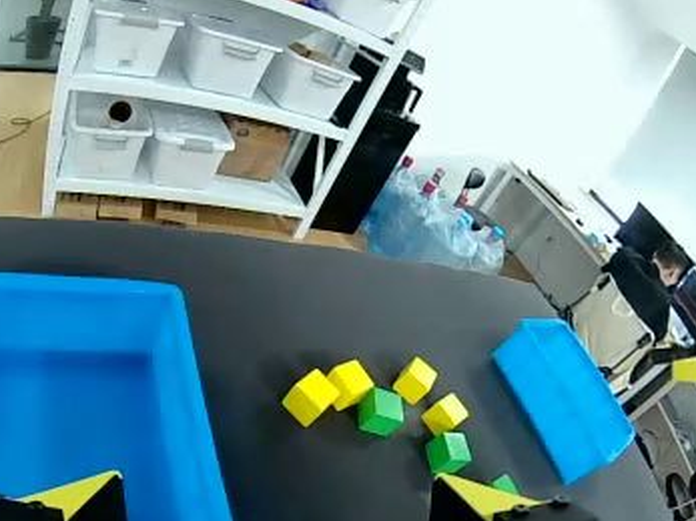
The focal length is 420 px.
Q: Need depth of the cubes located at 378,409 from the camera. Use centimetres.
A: Looks like 34.7 cm.
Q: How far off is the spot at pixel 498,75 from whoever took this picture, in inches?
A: Maybe 88.5 in.
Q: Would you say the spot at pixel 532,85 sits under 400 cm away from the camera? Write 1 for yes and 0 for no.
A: 1
